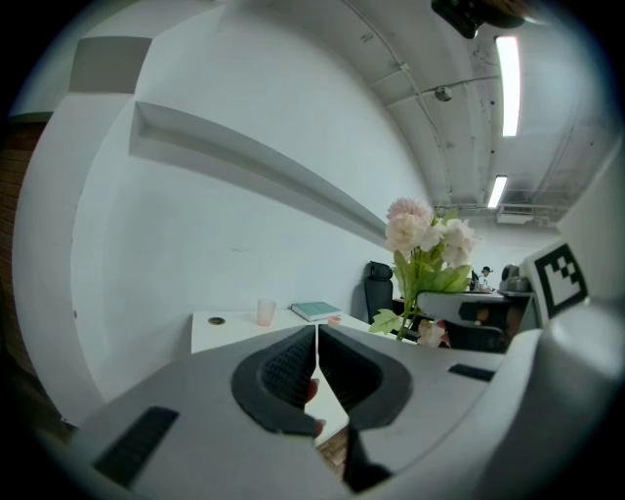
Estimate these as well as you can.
In this picture, how far from the camera is the surface at 408,154? Give it in inches. Leave out the unit.
73.7
In this picture, how far from the camera is the surface at 422,306? Give it in inches. Leave out the unit.
6.0
In this picture, how far from the camera is the surface at 241,270? Give it in inches. Leave out the unit.
25.6
In this picture, how far from the camera is the surface at 297,371? Give it in inches. Leave out the unit.
3.0
In this picture, how far from the camera is the surface at 292,373? Give it in inches. Leave out the unit.
2.8
In this picture, how far from the camera is the surface at 343,185? Give it in inches. Leave out the unit.
33.2
Camera-to-surface at 228,276 range? Give it in inches. Leave out the unit.
24.0
